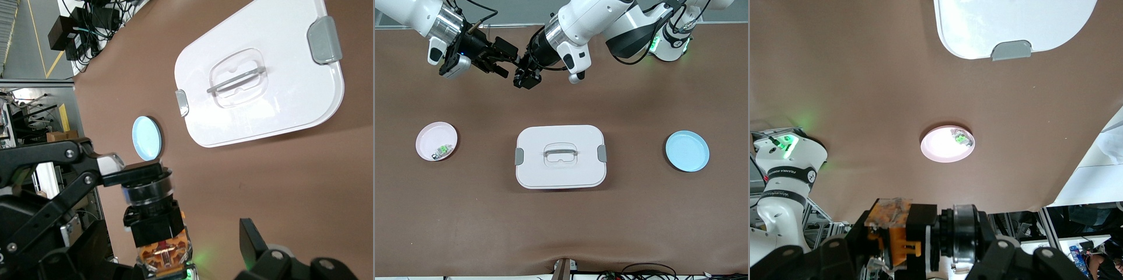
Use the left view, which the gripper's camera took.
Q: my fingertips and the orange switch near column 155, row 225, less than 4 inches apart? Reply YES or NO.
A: YES
